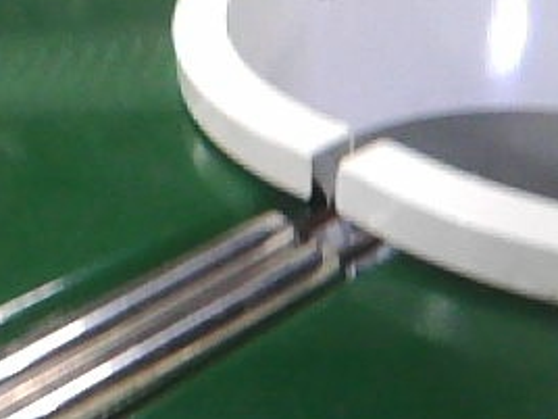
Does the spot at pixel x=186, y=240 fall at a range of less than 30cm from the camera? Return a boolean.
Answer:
false
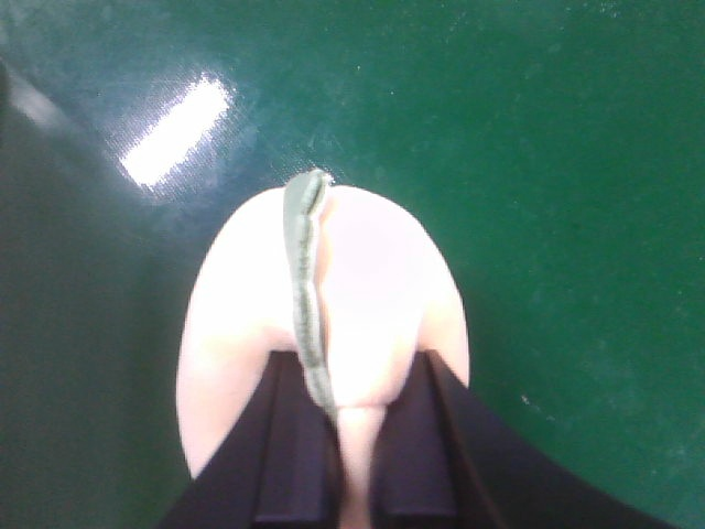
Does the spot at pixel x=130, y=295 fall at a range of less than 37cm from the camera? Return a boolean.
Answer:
true
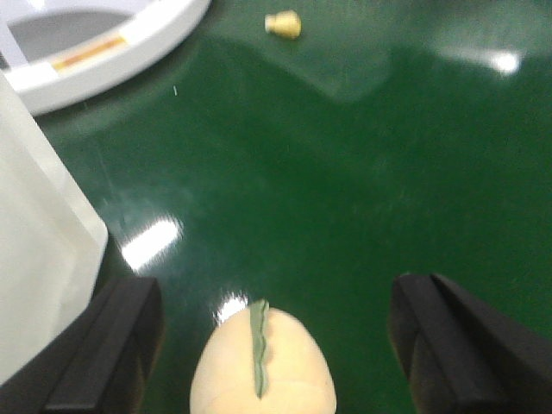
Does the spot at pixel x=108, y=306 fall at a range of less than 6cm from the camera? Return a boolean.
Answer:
false
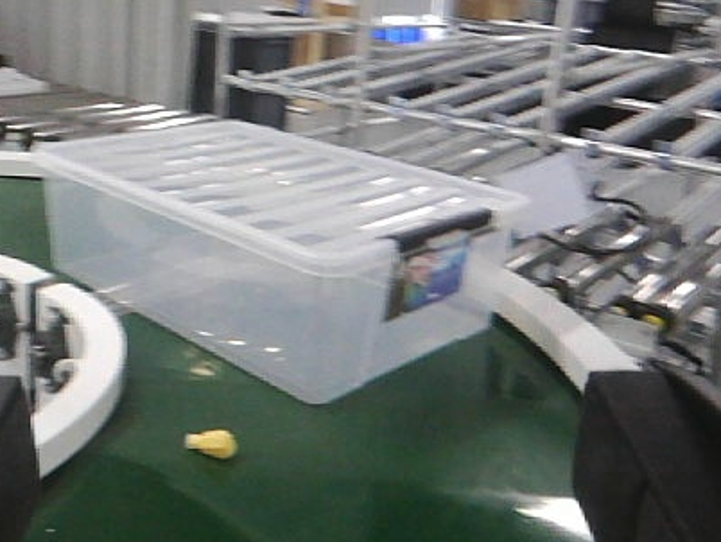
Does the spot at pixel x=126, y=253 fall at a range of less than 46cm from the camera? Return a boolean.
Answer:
false
